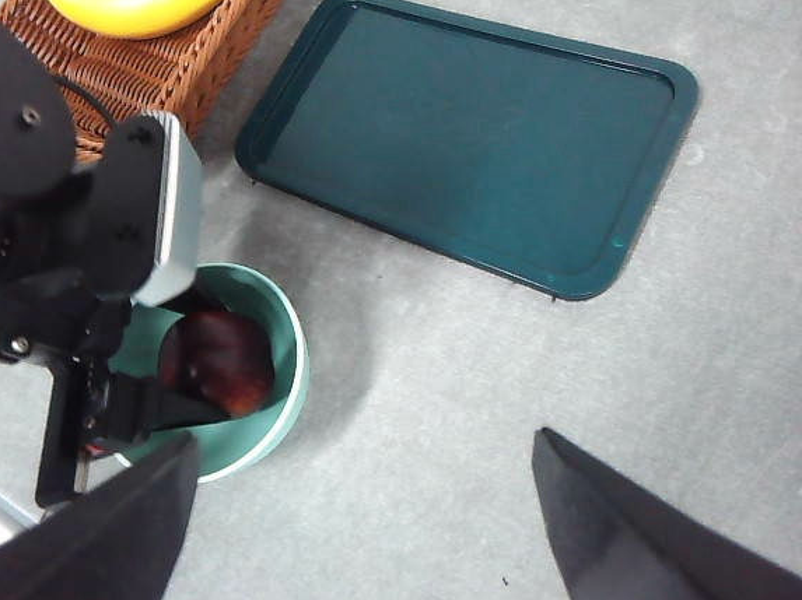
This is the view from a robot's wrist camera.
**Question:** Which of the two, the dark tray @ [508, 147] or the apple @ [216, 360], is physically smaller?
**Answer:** apple

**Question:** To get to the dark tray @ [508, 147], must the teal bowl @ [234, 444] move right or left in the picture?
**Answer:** right

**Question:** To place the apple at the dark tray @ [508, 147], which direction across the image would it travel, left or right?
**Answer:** right

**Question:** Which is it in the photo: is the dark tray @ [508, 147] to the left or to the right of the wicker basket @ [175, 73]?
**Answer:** right

